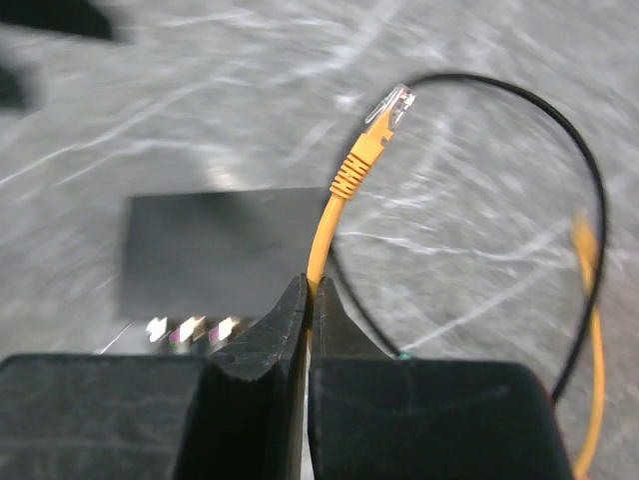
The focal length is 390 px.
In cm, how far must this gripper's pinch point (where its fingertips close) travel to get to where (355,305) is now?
16.6

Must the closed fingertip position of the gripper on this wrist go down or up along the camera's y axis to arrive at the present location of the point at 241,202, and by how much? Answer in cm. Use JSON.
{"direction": "up", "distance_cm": 4.6}

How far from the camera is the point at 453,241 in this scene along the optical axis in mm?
318

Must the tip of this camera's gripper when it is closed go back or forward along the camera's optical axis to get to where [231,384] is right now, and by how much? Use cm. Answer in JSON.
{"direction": "back", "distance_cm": 10.6}

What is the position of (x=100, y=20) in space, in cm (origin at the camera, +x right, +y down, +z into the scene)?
(-10.6, -10.1, 18.1)

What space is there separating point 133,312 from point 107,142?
15.9 cm

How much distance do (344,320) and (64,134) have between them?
14.86 inches

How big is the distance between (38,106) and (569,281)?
1.621 feet

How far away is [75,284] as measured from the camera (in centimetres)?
32.3

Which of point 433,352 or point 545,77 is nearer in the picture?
point 433,352

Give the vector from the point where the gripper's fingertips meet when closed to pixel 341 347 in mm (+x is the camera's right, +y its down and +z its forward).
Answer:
(8, 4, -68)

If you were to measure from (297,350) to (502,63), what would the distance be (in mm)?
370

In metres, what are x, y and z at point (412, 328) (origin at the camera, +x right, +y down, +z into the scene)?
(0.066, 0.070, 0.303)

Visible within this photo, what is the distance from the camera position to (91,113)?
363mm

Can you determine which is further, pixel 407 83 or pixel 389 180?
pixel 407 83

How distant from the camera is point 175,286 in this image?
0.294 meters

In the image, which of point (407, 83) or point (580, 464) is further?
point (407, 83)

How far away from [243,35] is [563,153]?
31.2 cm

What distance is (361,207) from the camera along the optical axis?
0.329 m

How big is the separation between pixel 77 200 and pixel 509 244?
0.370 meters

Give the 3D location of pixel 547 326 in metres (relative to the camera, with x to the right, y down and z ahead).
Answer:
(0.169, 0.068, 0.299)

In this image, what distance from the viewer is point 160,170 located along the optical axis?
345 millimetres

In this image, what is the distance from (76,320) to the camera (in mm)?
316

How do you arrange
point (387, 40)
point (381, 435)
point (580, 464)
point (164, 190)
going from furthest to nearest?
point (387, 40) → point (164, 190) → point (580, 464) → point (381, 435)

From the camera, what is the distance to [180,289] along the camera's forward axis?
29.3 centimetres

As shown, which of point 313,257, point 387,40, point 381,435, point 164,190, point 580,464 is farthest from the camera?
point 387,40

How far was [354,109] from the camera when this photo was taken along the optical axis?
1.155 feet
